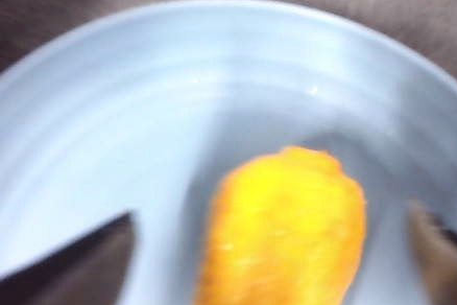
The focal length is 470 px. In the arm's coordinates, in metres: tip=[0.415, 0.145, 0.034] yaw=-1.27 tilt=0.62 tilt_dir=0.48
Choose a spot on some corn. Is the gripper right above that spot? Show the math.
Corn: at (283, 267)
Going straight down, the gripper lands at: (275, 222)
Gap right in the picture ≈ 0.005 m
Gap up in the picture ≈ -0.012 m
Picture right, in the arm's axes = (cos(yaw), sin(yaw)) = (cos(-1.27), sin(-1.27)) = (0.296, -0.955)
Picture up, in the arm's axes = (-sin(yaw), cos(yaw)) = (0.955, 0.296)
Move = gap right · picture right + gap up · picture up = 0.005 · (0.296, -0.955) + (-0.012) · (0.955, 0.296) = (-0.010, -0.008) m
Target = tip + move = (0.415, 0.145) + (-0.010, -0.008) = (0.405, 0.137) m
Distance to move = √((-0.010)² + (-0.008)²) = 0.013 m
Lined up (within 0.02 m)? 0.013 < 0.02, so yes
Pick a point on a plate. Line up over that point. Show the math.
Plate: at (194, 90)
Going straight down, the gripper lands at: (275, 222)
Gap right in the picture ≈ -0.027 m
Gap up in the picture ≈ 0.041 m
Picture right, in the arm's axes = (cos(yaw), sin(yaw)) = (cos(-1.27), sin(-1.27)) = (0.296, -0.955)
Picture up, in the arm's axes = (-sin(yaw), cos(yaw)) = (0.955, 0.296)
Move = gap right · picture right + gap up · picture up = -0.027 · (0.296, -0.955) + 0.041 · (0.955, 0.296) = (0.031, 0.038) m
Target = tip + move = (0.415, 0.145) + (0.031, 0.038) = (0.446, 0.183) m
Distance to move = √(0.031² + 0.038²) = 0.049 m
Lined up to begin with (within 0.02 m)? 0.049 ≥ 0.02, so no
